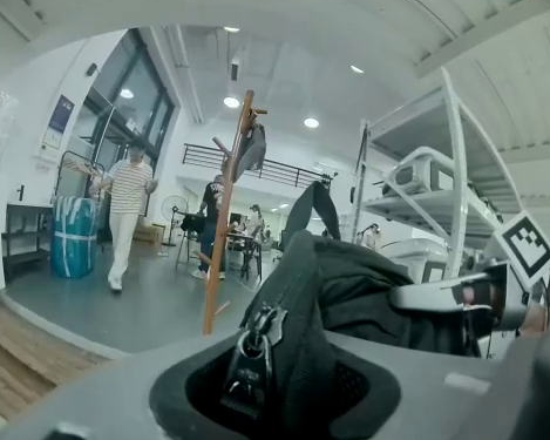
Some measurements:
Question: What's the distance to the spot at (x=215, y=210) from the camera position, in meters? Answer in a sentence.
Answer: The spot at (x=215, y=210) is at a depth of 2.41 meters.

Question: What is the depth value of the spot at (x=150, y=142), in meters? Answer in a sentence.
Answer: From the viewpoint of this photo, the spot at (x=150, y=142) is 4.23 meters away.

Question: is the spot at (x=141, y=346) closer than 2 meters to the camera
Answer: yep

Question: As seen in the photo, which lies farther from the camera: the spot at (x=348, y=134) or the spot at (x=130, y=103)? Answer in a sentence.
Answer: Of the spot at (x=348, y=134) and the spot at (x=130, y=103), the more remote from the camera is the spot at (x=348, y=134).

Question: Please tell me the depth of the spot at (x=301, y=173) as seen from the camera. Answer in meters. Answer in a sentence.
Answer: The distance from the camera to the spot at (x=301, y=173) is 6.40 meters.

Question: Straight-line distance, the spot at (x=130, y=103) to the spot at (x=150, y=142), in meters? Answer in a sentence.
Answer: From the spot at (x=130, y=103) to the spot at (x=150, y=142) it is 1.40 meters.

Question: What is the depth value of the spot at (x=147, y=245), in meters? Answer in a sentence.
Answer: The spot at (x=147, y=245) is at a depth of 3.72 meters.

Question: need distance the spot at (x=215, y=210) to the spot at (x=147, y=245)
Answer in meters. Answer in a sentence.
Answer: The 3D distance between the spot at (x=215, y=210) and the spot at (x=147, y=245) comes to 2.72 meters.

